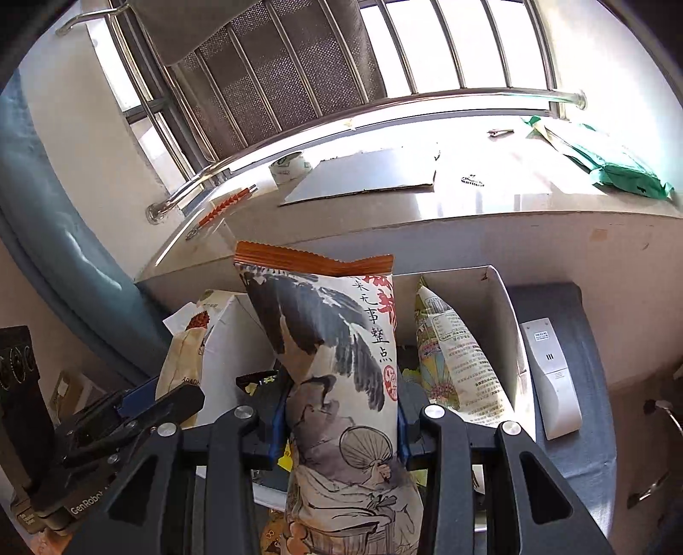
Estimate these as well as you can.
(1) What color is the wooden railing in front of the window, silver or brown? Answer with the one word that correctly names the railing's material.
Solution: Metal
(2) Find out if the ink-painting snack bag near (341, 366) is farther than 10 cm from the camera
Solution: no
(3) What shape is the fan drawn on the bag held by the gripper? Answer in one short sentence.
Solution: The fan drawn on the bag is round.
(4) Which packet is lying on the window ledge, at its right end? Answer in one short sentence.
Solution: A green packet is lying on the right end of the window ledge.
